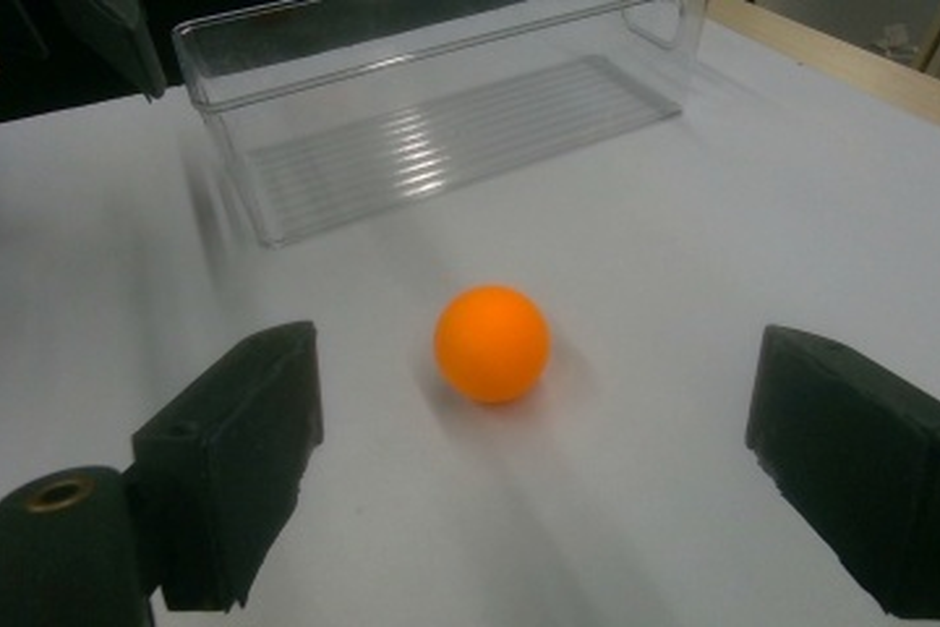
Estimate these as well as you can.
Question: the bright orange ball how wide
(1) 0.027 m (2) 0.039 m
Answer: 2

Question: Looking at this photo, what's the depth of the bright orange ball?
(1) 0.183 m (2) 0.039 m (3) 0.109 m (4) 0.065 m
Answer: 1

